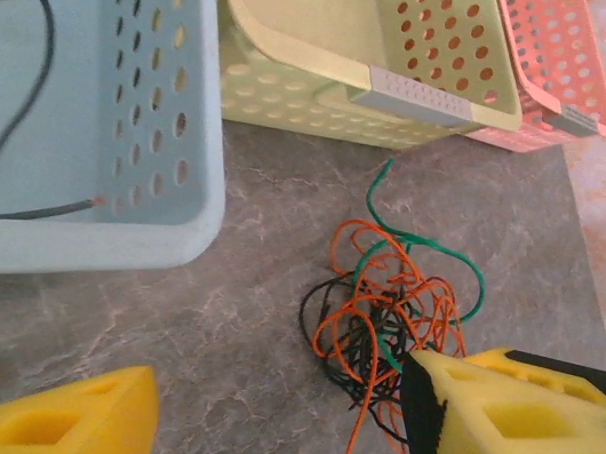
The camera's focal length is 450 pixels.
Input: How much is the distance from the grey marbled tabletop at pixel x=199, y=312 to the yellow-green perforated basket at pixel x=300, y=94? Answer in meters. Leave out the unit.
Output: 0.108
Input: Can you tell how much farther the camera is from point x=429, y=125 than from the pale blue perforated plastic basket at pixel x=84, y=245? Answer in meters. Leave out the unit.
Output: 0.169
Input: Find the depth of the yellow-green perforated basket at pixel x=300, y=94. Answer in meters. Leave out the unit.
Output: 0.197
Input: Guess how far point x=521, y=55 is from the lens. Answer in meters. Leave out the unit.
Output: 0.468
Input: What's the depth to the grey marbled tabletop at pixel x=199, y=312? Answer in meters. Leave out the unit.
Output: 0.203
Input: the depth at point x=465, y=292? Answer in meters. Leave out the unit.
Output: 0.357
